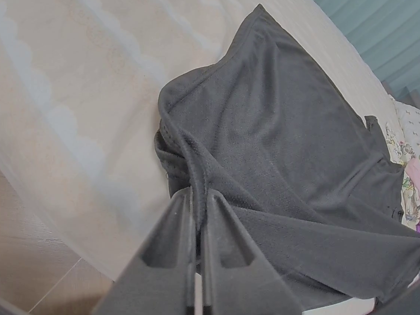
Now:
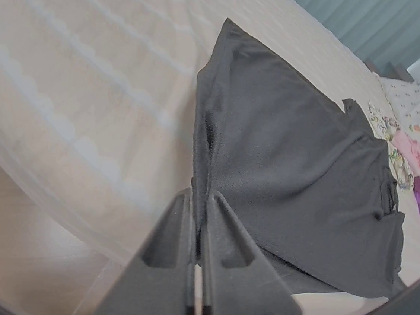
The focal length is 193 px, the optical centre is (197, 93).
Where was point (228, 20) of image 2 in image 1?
[260, 6]
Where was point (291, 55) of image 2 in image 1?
[319, 58]
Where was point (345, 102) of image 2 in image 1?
[368, 119]
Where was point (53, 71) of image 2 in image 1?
[44, 17]
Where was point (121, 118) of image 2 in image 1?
[119, 88]
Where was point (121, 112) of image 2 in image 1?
[120, 79]
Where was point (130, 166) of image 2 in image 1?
[120, 156]
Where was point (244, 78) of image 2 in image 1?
[275, 69]
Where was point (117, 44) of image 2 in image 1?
[131, 1]
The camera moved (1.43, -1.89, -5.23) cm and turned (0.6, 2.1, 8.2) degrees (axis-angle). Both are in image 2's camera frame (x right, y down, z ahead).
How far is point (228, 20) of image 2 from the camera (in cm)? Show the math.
Same point in image 1: (260, 6)
Lens distortion: too large to triangulate
Depth ≈ 39.7 cm
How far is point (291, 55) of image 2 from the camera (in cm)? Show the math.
Same point in image 1: (319, 58)
Lens distortion: too large to triangulate
Depth ≈ 47.7 cm
